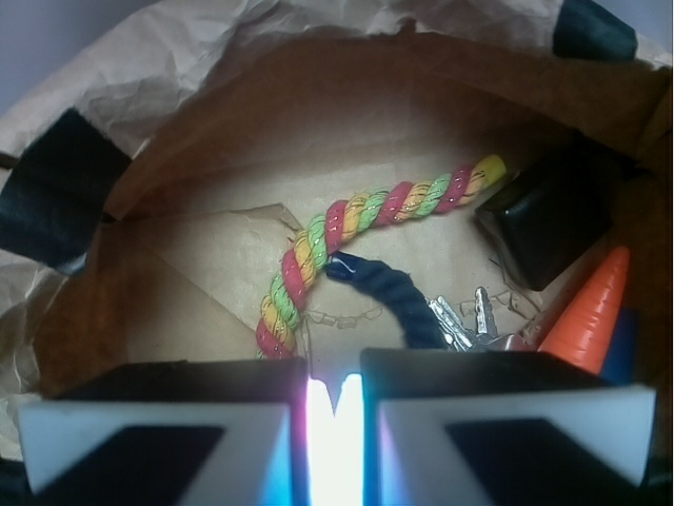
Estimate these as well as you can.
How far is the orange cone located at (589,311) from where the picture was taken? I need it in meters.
0.134 meters
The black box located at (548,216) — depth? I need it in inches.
5.7 inches
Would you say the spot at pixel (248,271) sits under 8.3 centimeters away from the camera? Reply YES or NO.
NO
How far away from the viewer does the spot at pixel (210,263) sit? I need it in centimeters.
17.9 centimeters
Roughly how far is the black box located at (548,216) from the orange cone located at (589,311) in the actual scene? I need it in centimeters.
4.2 centimeters
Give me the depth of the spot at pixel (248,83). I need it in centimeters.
13.5 centimeters
